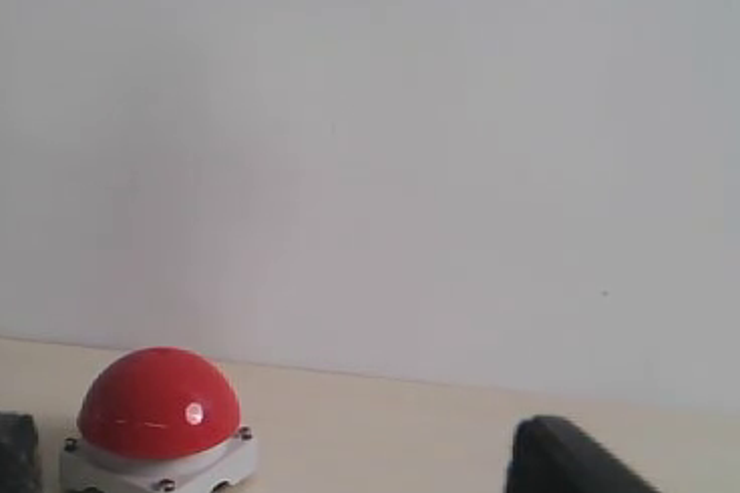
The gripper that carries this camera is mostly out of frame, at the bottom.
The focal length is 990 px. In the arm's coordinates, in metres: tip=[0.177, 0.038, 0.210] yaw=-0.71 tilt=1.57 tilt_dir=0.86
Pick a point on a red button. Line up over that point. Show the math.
Red button: pixel (159, 405)
Where the gripper would land: below the picture
Offset right in the picture ≈ -0.053 m
Offset up in the picture ≈ 0.356 m
Picture right, in the arm's axes = (cos(yaw), sin(yaw)) = (cos(-0.71), sin(-0.71)) = (0.758, -0.652)
Picture up, in the arm's axes = (-sin(yaw), cos(yaw)) = (0.652, 0.758)
Move = offset right × picture right + offset up × picture up = -0.053 × (0.758, -0.652) + 0.356 × (0.652, 0.758) = (0.192, 0.304) m
New position = tip + move = (0.177, 0.038) + (0.192, 0.304) = (0.369, 0.342) m
Distance to move = √(0.192² + 0.304²) = 0.360 m
Already lined up (within 0.02 m)? 0.360 ≥ 0.02, so no
